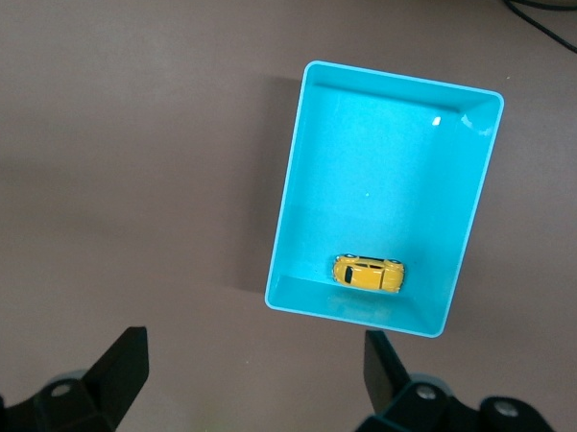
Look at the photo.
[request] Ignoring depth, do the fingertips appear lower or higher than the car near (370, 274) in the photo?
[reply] Lower
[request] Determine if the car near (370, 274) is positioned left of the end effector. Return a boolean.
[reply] False
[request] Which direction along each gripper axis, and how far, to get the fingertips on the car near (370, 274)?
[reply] Right 5.5 inches, down 3.4 inches and forward 14.5 inches
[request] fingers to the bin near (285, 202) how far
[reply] 11.7 inches
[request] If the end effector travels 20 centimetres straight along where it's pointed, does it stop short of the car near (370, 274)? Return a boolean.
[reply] True
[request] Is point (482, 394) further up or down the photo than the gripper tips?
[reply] Down
